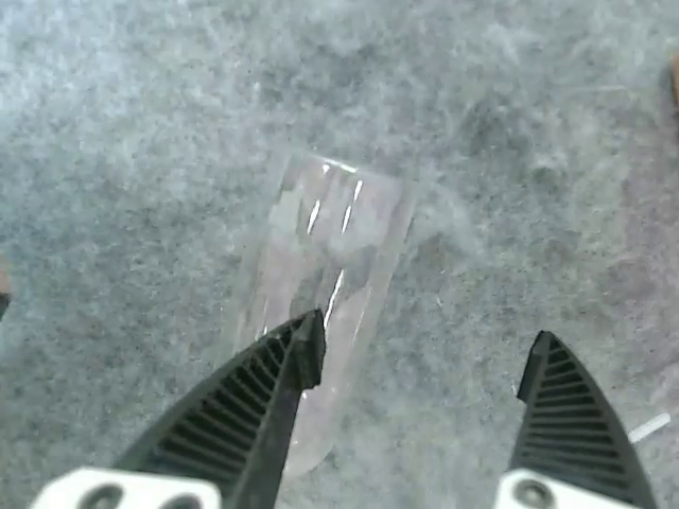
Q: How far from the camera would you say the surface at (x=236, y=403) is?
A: The depth is 9.9cm.
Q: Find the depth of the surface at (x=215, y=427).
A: It's about 9.2cm away.
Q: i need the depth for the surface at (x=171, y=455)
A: Estimated at 8.6cm.
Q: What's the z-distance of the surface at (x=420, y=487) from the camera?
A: Looks like 17.7cm.
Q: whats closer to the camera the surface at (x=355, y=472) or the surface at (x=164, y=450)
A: The surface at (x=164, y=450) is closer to the camera.
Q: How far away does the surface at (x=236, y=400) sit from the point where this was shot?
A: Its depth is about 10.0cm.
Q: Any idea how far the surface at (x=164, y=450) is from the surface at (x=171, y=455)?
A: The distance is about 0.2cm.
